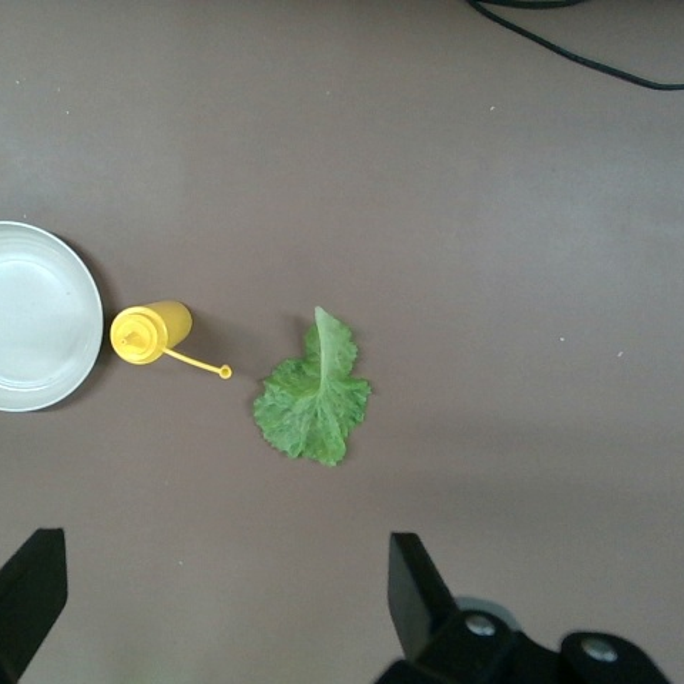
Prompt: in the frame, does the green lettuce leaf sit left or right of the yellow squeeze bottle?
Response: Right.

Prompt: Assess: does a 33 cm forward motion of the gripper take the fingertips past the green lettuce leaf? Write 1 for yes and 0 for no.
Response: 0

